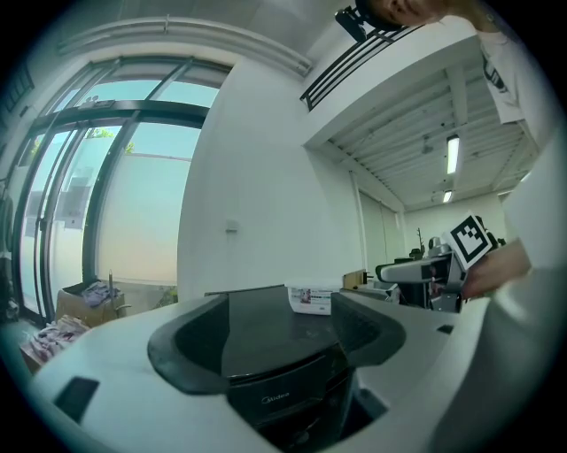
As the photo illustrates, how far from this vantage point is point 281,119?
4.712 ft

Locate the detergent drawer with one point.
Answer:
(265, 388)

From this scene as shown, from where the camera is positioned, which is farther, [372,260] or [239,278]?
[372,260]

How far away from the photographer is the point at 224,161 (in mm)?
1002

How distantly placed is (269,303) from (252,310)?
0.245ft

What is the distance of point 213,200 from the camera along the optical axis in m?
0.925

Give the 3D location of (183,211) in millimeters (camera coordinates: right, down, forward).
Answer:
(-678, -131, 803)

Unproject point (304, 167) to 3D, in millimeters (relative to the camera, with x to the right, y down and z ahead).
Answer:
(268, -740, 1491)

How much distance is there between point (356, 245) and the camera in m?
1.858

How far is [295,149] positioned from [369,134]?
1.170 metres

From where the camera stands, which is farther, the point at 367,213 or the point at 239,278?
the point at 367,213

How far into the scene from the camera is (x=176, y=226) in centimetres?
102.9

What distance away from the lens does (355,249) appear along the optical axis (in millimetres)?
1833

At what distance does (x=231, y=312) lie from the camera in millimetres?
364

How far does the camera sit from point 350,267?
1.700 metres

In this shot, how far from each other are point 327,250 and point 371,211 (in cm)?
207.4

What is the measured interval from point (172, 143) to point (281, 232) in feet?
5.051

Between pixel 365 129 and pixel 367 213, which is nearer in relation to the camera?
pixel 365 129
